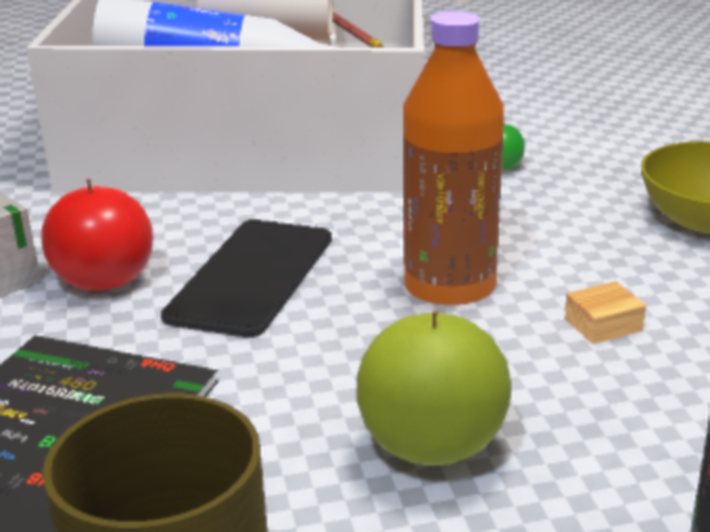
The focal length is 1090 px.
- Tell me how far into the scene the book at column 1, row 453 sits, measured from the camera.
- 60 centimeters
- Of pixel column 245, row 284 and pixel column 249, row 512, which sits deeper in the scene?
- pixel column 245, row 284
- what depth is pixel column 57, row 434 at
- 61 centimeters
